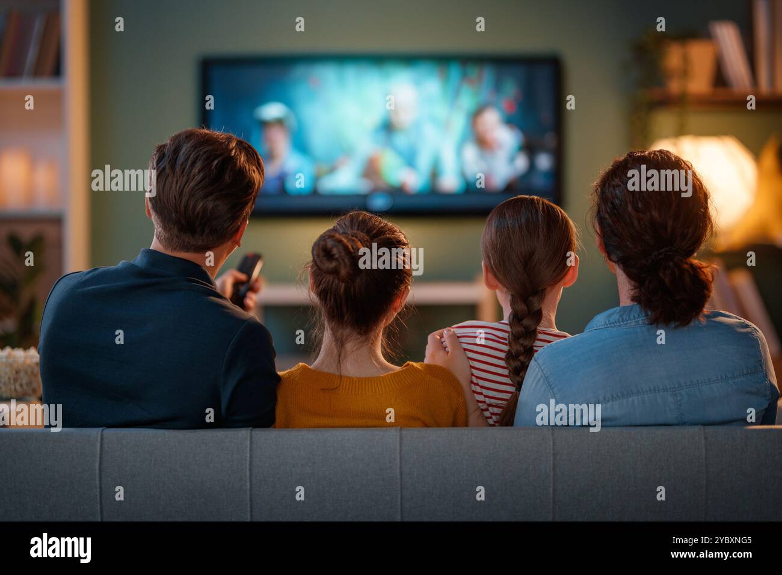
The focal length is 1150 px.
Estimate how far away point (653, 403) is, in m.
1.954
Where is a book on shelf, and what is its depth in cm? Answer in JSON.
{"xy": [732, 55], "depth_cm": 368.5}
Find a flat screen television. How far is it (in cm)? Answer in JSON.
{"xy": [393, 130], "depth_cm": 375.7}
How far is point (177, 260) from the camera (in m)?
1.999
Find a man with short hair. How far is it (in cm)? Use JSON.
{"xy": [168, 307], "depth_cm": 196.9}
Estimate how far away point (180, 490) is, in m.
1.885
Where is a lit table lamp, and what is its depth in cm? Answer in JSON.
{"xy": [719, 173], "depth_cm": 347.8}
